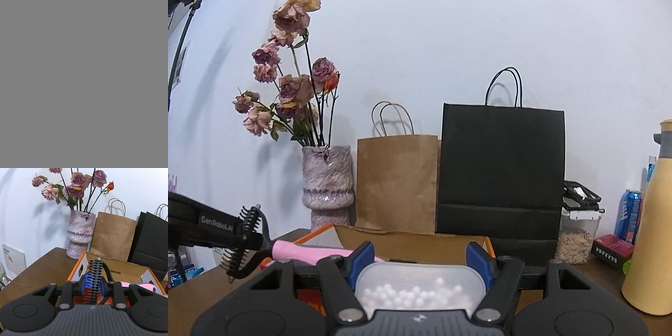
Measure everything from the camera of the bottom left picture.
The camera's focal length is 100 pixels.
How far does the desk at (42, 269) sit from the black bag at (157, 245)? Tell me briefly. ~53.9 centimetres
Of the desk at (42, 269) and the open cardboard box at (130, 271), which lies nearer to the camera? Tell me briefly. The desk is nearer the lens.
Measure how far the brush at (95, 281) and the brown bag at (113, 236) are from each other. Tell me briefly. About 36.5 centimetres.
Which is the more distant of the brown bag at (113, 236) and the brush at (95, 281)? Tell me briefly. The brown bag.
From this vantage point, how far off is the black bag at (157, 245)? Tell me briefly. Depth: 40.1 centimetres.
The vase at (79, 235) less wide than 6 centimetres? Nope.
